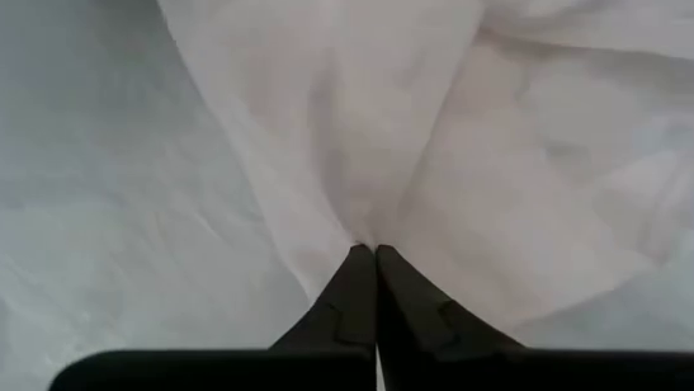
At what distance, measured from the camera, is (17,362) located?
19.8cm

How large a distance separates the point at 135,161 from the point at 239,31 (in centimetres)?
7.4

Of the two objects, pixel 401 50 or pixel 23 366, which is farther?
pixel 23 366

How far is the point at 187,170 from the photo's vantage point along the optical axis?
171mm

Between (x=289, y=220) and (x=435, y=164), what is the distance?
0.189 feet

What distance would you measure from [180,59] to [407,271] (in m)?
0.136

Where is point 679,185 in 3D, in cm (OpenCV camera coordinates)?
(10.4, -0.3, 13.2)

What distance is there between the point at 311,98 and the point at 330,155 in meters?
0.022

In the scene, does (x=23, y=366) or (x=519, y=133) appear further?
(x=23, y=366)

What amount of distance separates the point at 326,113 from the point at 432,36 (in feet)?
0.145

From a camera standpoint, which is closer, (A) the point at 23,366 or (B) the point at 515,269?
(B) the point at 515,269

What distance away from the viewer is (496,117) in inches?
5.51

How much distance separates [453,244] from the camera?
0.146 meters

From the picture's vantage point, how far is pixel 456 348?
0.058 meters

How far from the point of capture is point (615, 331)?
0.139m

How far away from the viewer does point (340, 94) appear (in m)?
0.146

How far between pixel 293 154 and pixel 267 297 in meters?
0.059

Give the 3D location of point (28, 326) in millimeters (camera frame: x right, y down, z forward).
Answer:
(-158, 65, 196)

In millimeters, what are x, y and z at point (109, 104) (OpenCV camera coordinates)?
(-106, -40, 177)

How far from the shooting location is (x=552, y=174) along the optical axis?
0.138m

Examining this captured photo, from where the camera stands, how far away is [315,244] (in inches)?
6.07
